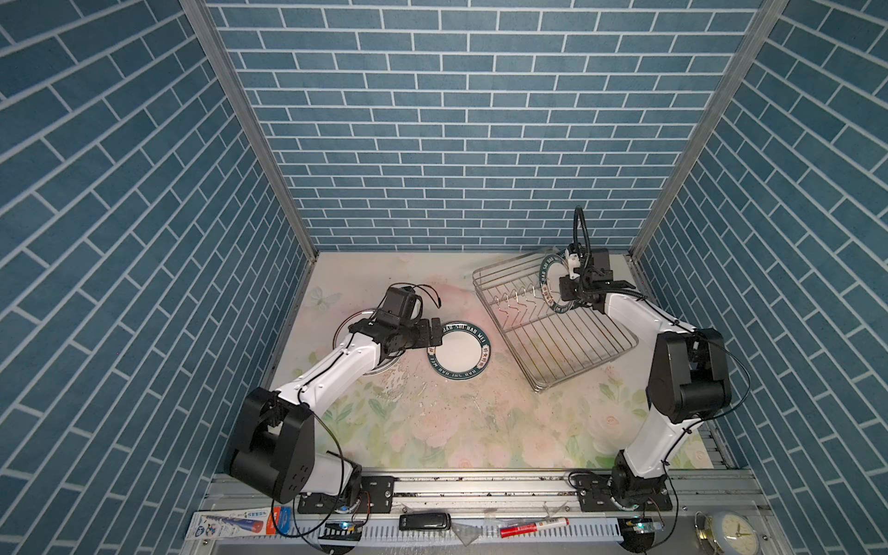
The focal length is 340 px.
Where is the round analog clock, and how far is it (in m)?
(733, 528), 0.681 m
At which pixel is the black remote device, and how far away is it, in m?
(412, 521), 0.681 m
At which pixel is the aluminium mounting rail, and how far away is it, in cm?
(698, 493), 76.8 cm
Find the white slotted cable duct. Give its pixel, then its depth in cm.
(597, 529), 71.9 cm
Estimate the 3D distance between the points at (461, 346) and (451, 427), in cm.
22.1
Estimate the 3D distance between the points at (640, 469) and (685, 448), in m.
0.29
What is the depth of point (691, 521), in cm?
72.2
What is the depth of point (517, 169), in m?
1.01
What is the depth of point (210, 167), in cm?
76.9
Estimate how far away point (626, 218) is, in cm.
115.5
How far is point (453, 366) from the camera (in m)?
0.93
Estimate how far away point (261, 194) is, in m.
0.97
